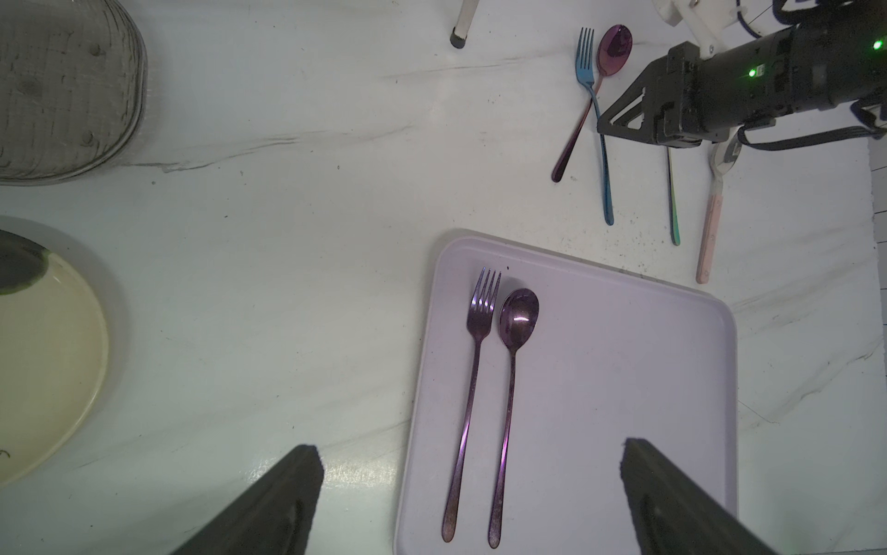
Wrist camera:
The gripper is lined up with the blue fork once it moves 161 mm to the right and 160 mm up.
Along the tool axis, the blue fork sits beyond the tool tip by 388 mm.
